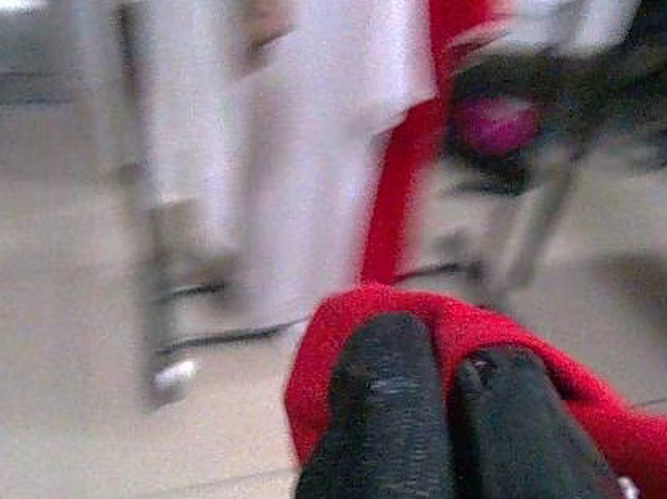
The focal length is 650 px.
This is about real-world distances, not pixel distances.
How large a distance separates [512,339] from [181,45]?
2.787ft

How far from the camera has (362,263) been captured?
104.1 centimetres

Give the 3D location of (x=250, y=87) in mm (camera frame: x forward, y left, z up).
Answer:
(878, 108, 211)

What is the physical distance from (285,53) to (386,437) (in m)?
0.85

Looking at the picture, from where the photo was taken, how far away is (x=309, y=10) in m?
0.83

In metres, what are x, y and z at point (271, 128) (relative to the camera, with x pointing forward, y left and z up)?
(0.937, 0.086, 0.169)

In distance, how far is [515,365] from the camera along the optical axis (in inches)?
2.87

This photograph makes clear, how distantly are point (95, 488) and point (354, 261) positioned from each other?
1.624 feet

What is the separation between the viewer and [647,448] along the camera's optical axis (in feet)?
0.25

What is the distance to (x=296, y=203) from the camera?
99.4 centimetres

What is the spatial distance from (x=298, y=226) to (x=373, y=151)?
18.2 cm

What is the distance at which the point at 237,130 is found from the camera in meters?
0.90

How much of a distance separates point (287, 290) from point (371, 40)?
17.50 inches

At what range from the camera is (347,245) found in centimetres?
99.5

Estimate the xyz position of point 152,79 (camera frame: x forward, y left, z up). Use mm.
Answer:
(897, 238, 224)

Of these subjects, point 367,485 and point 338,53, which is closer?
point 367,485

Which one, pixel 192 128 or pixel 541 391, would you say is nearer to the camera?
pixel 541 391

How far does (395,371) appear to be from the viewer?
0.228ft

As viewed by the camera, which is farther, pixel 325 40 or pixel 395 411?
pixel 325 40

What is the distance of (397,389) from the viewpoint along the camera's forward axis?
0.218 feet

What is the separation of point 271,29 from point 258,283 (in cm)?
45.4
